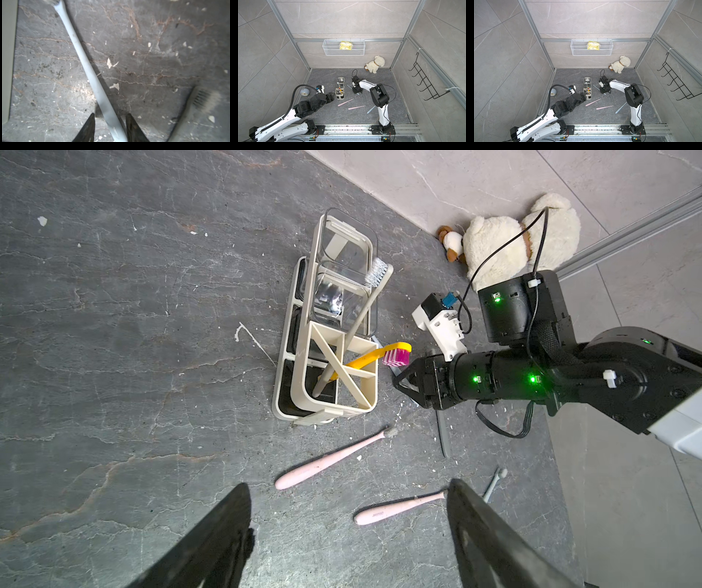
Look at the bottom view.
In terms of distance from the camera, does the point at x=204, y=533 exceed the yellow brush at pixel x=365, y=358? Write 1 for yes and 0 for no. 0
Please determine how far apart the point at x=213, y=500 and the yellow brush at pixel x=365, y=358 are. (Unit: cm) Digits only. 20.3
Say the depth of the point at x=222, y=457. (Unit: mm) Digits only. 263
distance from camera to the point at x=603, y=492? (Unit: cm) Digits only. 55.6
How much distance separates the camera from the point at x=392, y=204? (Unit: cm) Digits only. 59.2
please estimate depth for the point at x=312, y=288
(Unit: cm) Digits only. 26.8
